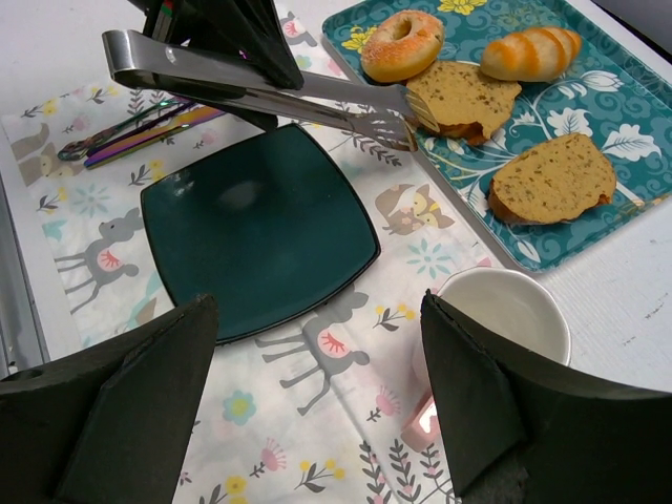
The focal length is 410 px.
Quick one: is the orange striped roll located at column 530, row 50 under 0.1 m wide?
Yes.
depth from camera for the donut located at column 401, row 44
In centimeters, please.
40.1 cm.
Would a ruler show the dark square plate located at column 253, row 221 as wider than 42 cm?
No.
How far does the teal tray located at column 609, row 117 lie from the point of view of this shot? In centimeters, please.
42.4 cm.
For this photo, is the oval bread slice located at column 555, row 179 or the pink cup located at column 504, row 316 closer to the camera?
The pink cup.
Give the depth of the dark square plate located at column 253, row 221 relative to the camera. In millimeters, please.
376 mm.
